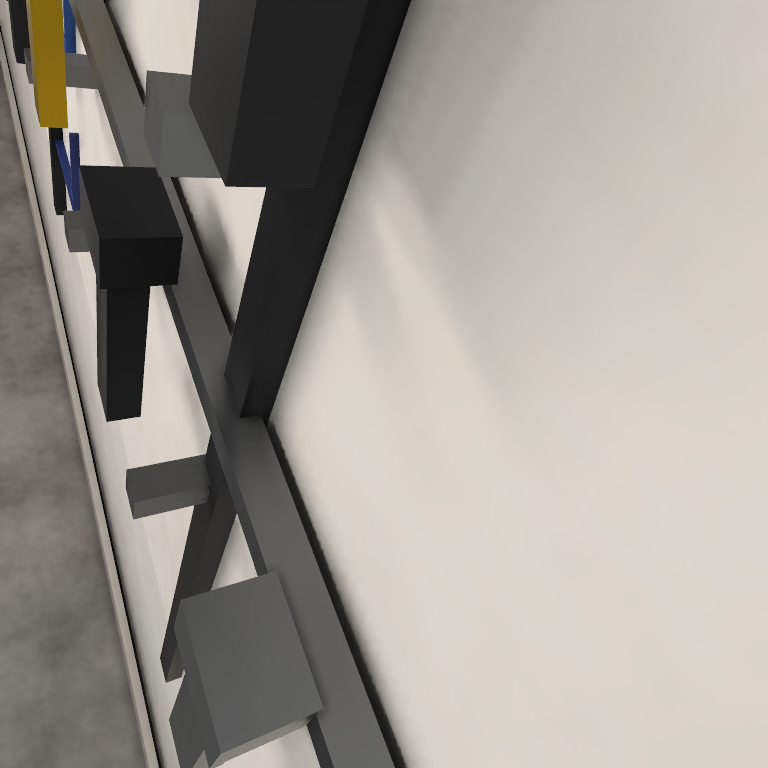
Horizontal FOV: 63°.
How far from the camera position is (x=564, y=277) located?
25.4cm

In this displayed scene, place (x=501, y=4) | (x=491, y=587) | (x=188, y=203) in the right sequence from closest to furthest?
(x=501, y=4), (x=491, y=587), (x=188, y=203)

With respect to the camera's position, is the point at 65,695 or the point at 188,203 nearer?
the point at 188,203

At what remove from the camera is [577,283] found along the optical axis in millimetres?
249

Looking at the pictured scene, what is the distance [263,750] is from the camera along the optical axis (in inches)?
30.54

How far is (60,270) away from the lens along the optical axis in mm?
3188

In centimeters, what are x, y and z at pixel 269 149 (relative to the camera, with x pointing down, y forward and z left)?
(-9.5, 25.5, 4.6)

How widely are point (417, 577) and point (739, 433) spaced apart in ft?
0.771

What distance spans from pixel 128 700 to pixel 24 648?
0.450 meters

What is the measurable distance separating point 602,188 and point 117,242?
0.442 m

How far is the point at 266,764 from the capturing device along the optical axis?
30.42 inches

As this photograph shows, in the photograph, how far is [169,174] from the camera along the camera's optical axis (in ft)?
1.184

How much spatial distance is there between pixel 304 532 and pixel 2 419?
3.006 meters

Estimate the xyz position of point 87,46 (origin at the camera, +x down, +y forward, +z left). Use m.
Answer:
(-0.466, 0.869, 0.409)

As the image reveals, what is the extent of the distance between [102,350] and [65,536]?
2408 mm

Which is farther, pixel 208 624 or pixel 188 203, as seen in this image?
pixel 188 203

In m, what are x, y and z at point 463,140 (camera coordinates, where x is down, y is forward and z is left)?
(-0.114, 0.295, -0.037)

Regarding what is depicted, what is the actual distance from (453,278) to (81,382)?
310.8cm

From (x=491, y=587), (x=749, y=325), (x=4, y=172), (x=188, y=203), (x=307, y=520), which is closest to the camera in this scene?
(x=749, y=325)

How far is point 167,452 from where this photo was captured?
1.048m

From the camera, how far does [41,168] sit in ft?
10.922

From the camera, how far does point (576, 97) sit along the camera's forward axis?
237 millimetres
